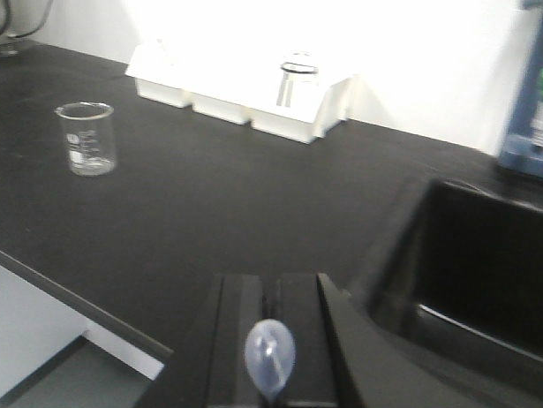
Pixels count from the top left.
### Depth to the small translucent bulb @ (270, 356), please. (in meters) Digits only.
0.090

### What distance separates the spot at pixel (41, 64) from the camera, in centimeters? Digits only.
117.4

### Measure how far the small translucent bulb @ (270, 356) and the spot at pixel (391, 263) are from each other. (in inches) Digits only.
18.3

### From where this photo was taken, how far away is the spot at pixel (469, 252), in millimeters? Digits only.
732

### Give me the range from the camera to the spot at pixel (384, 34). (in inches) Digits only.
34.5

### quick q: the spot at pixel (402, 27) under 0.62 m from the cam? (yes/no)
no

